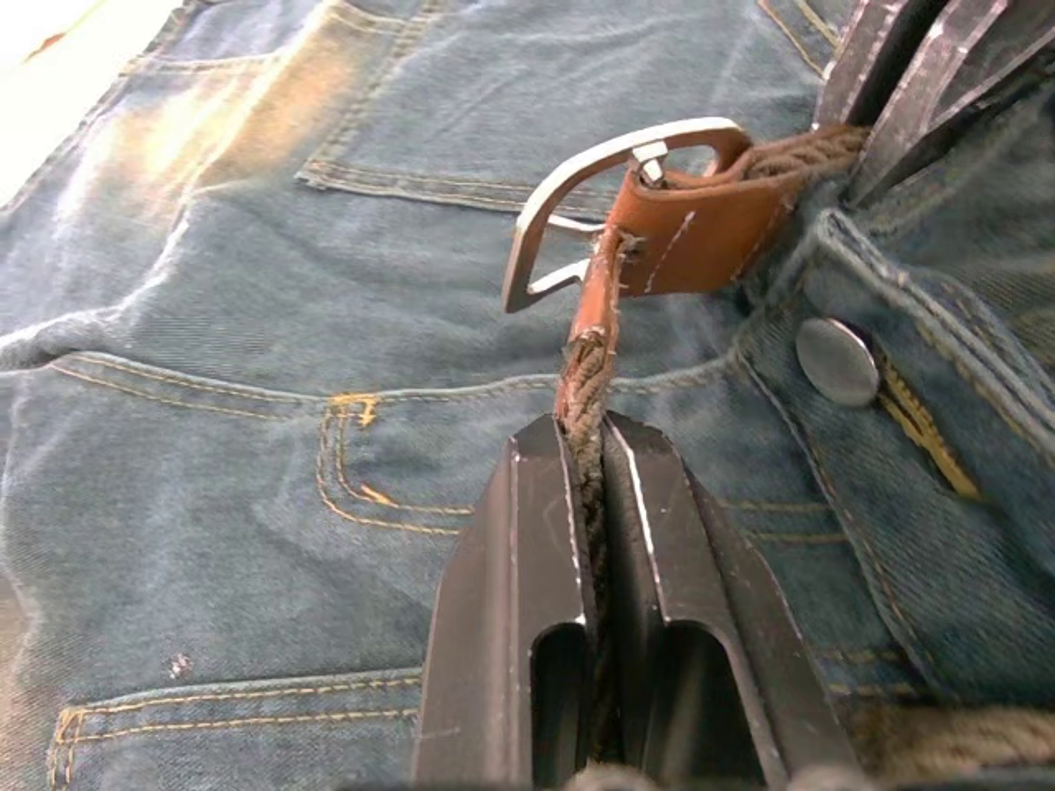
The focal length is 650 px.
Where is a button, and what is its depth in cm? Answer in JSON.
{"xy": [836, 361], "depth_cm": 11.2}
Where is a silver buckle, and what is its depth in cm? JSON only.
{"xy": [650, 144], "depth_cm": 10.5}
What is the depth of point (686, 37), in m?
0.21
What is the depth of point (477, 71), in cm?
24.5
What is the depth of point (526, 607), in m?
0.06
